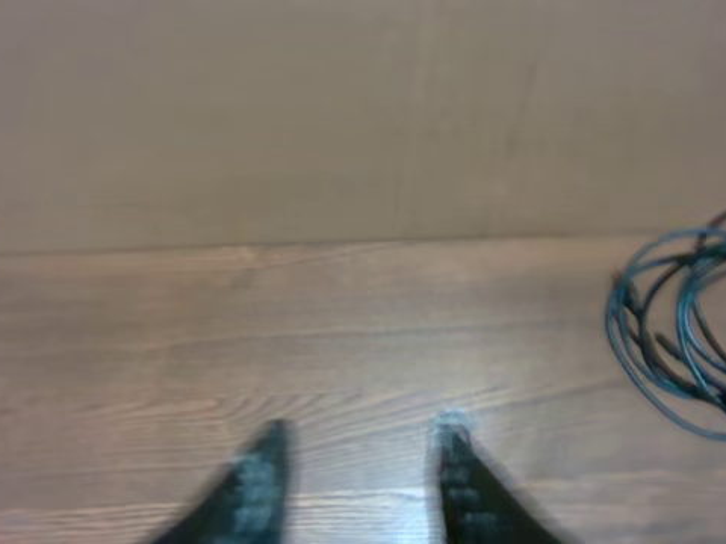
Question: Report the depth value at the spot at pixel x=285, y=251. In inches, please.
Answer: approximately 30.7 in

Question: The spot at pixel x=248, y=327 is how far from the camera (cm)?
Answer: approximately 69.5 cm

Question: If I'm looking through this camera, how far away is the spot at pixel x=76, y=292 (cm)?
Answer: approximately 72.7 cm

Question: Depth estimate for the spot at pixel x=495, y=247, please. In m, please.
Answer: approximately 0.788 m

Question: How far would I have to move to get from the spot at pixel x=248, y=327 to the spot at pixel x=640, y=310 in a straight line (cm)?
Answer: approximately 57.1 cm

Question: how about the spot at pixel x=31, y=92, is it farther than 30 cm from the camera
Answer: yes

